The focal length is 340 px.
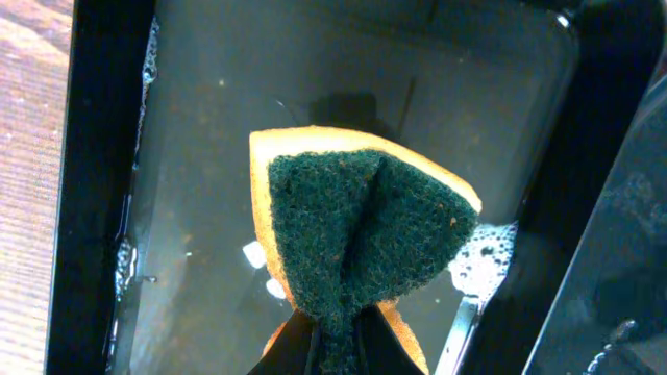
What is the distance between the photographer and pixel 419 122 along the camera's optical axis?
14.9cm

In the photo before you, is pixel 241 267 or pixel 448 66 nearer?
pixel 448 66

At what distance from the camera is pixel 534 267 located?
0.142 m

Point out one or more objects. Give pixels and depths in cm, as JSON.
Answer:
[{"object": "green-and-orange sponge", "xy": [360, 219], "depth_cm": 8.3}, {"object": "small rectangular black tray", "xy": [198, 125], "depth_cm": 15.1}]

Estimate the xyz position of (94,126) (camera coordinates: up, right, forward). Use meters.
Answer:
(0.024, -0.093, 0.129)

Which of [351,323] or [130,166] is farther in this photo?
[130,166]

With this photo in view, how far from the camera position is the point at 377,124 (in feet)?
0.490

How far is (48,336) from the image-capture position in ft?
0.446

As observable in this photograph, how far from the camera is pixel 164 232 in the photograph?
0.163m

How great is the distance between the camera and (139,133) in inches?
5.98

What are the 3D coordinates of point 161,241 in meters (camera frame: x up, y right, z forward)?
(-0.026, -0.085, 0.164)

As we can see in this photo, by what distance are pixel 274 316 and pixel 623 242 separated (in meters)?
0.174

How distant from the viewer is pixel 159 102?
0.149m

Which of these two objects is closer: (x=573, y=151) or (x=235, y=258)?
(x=573, y=151)

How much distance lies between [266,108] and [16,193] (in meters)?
0.130

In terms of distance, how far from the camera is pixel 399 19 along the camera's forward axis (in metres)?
0.140

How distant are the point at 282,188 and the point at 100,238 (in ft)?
0.384

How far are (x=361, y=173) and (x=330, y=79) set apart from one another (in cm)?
7.9
